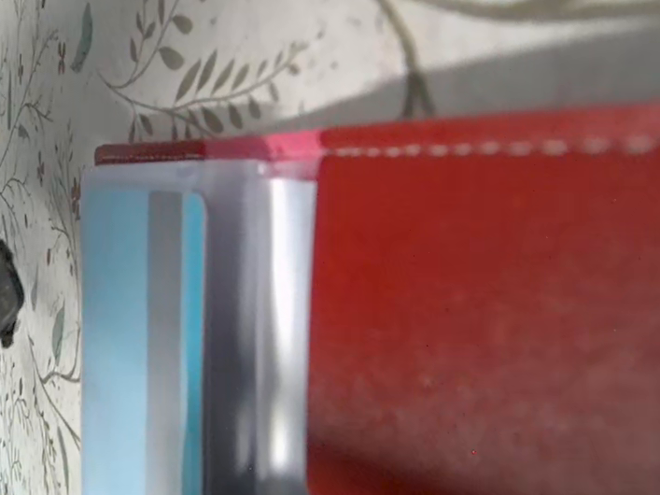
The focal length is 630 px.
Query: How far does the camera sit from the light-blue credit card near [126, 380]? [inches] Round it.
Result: 5 in
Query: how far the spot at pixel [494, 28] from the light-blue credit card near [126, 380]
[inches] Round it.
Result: 3 in
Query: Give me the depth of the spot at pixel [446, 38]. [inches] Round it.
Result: 3 in
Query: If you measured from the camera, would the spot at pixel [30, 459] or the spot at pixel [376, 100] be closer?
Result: the spot at pixel [376, 100]
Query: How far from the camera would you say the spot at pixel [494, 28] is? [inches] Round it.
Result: 3 in
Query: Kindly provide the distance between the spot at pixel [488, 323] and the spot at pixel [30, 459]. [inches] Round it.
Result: 11 in
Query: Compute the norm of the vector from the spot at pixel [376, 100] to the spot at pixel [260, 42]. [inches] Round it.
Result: 1 in
